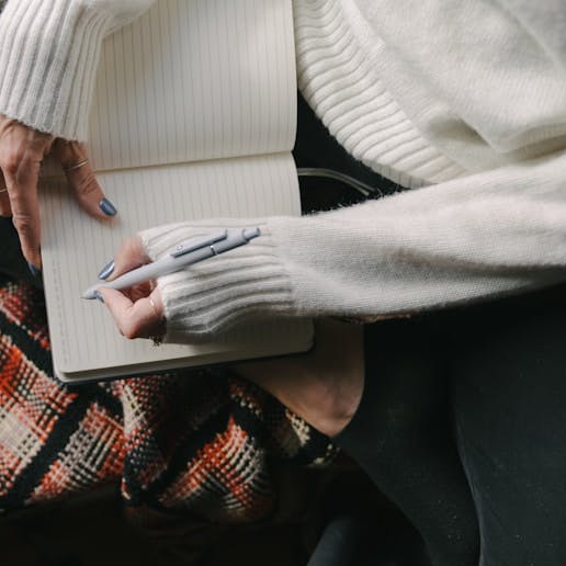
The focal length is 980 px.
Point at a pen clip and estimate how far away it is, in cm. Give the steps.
Location: (199, 244)
Endpoints: (170, 255), (227, 234)
Size in the image = sqrt((227 - 170)**2 + (255 - 234)**2) = 61 px
Real size ~ 3.7 cm
Depth = focal length * real size / size in the image = 980 * 3.7 / 61 = 59.4 cm
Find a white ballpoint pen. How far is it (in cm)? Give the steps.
Location: (180, 258)
Endpoints: (81, 295), (259, 229)
Size in the image = sqrt((259 - 81)**2 + (295 - 229)**2) = 190 px
Real size ~ 11.5 cm
Depth = focal length * real size / size in the image = 980 * 11.5 / 190 = 59.3 cm
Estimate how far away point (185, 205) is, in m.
0.664
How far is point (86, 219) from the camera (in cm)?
65.8
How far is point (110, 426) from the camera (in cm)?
77.7
